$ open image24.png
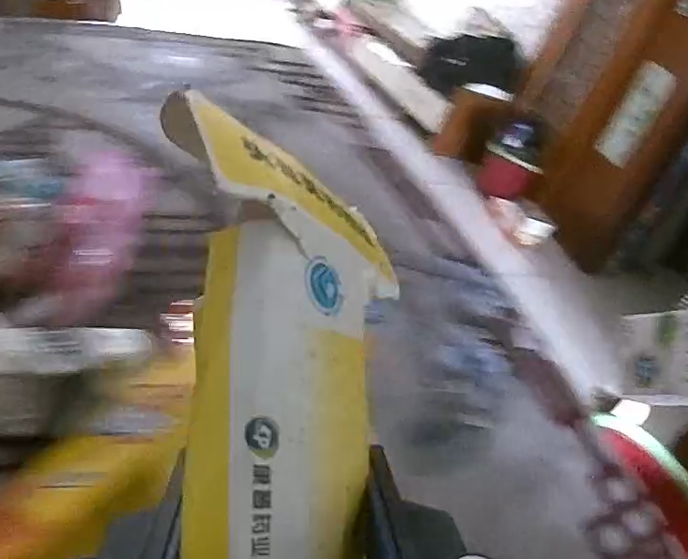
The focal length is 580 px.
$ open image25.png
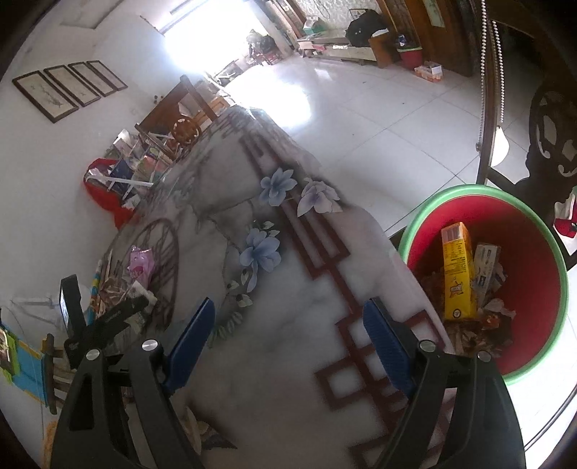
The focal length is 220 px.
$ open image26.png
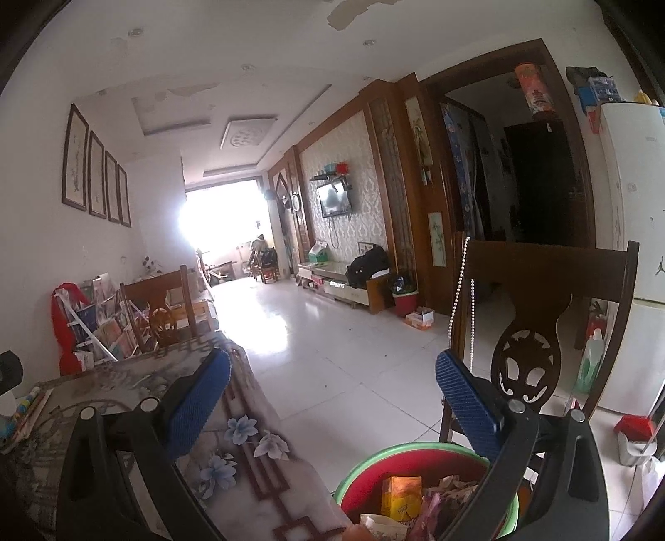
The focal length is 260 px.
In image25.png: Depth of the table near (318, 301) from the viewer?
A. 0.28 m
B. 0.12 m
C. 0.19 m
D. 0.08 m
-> C.
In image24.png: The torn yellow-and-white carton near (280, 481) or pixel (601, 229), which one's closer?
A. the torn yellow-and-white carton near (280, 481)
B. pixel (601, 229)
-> A.
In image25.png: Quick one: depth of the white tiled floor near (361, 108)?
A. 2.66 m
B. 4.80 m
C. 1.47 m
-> C.
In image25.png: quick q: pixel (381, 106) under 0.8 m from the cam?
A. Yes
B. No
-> B.
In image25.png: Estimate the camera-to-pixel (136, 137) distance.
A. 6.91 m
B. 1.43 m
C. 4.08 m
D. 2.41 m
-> B.
